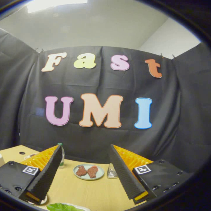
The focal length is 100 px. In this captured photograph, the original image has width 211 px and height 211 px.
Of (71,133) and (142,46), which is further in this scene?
(142,46)

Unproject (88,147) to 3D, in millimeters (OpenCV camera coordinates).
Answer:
(-134, 408, 737)

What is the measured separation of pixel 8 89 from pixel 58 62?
648 millimetres

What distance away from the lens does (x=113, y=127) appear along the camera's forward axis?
76.7cm

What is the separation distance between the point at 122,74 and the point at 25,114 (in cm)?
107.9

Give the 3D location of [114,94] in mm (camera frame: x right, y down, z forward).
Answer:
(79, -105, 822)

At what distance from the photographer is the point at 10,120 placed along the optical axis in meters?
0.598

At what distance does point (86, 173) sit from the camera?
0.445 metres

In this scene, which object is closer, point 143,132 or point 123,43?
point 143,132

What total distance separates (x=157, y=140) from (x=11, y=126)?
146.9cm

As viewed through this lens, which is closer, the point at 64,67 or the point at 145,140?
the point at 145,140

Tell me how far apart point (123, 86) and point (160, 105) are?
0.413 metres

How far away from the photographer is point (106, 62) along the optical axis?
883mm

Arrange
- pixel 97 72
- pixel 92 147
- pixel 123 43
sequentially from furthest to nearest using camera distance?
pixel 123 43 > pixel 97 72 > pixel 92 147

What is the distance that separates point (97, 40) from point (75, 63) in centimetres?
113.2

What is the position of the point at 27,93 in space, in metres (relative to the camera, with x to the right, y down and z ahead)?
(-0.826, -0.158, 0.776)

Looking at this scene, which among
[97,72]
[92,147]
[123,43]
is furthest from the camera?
[123,43]

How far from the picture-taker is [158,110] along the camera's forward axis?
816mm

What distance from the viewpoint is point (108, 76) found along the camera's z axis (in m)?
0.851

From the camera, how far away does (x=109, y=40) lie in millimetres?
1508

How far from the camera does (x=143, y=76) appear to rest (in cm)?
86.6

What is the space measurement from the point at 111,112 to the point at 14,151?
90.4 cm

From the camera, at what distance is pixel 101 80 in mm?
841
